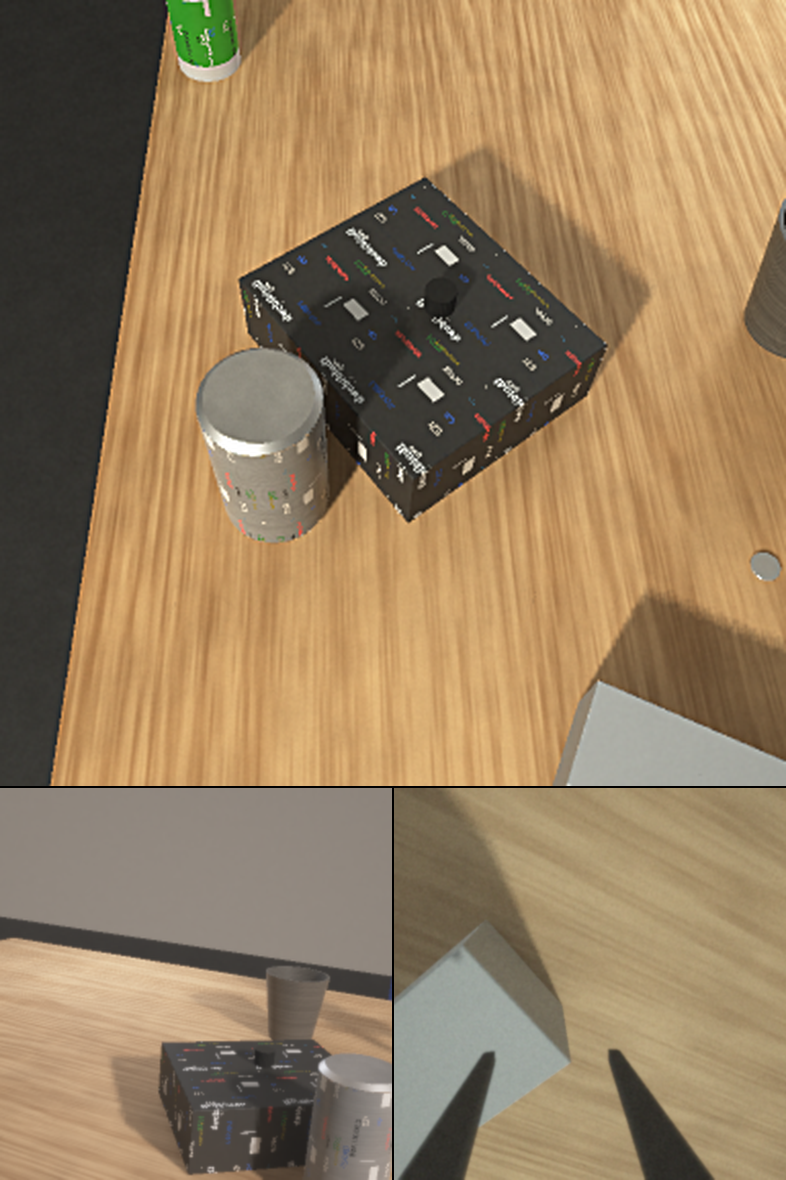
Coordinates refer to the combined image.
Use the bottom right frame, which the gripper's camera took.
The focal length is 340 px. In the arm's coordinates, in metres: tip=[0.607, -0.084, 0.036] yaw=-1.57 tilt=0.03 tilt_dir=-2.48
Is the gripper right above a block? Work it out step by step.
Block: at (423, 1062)
Where the gripper would land: (547, 978)
Gap right in the image ≈ -0.044 m
Gap up in the image ≈ -0.013 m
Image right, in the arm's axes = (cos(yaw), sin(yaw)) = (cos(-1.57), sin(-1.57)) = (0.001, -1.000)
Image up, in the arm's axes = (-sin(yaw), cos(yaw)) = (1.000, 0.001)
Move = gap right × image right + gap up × image up = -0.044 × (0.001, -1.000) + (-0.013) × (1.000, 0.001) = (-0.013, 0.044) m
New position = tip + move = (0.607, -0.084) + (-0.013, 0.044) = (0.594, -0.040) m
Distance to move = √((-0.013)² + 0.044²) = 0.046 m
Lined up (within 0.02 m)? 0.046 ≥ 0.02, so no
